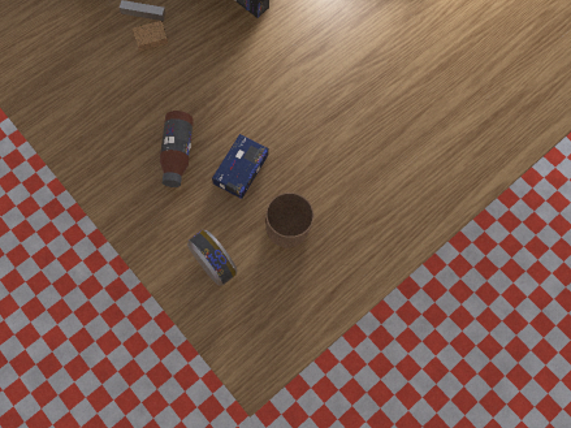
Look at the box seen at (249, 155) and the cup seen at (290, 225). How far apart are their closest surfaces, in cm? 5
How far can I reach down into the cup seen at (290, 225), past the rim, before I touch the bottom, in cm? 6
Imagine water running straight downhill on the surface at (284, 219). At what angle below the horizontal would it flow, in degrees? 0
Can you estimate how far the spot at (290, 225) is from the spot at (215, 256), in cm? 16
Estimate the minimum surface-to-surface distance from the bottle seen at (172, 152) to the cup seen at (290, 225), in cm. 15
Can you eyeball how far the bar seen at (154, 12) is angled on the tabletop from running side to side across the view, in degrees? 10
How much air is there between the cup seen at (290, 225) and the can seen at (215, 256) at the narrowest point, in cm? 8
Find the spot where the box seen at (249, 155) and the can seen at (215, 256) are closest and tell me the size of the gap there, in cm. 9
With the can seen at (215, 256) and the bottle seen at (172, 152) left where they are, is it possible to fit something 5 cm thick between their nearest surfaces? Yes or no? yes
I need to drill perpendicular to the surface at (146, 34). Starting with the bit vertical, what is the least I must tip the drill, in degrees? 0
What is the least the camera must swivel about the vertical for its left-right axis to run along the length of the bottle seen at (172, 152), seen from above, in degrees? 87
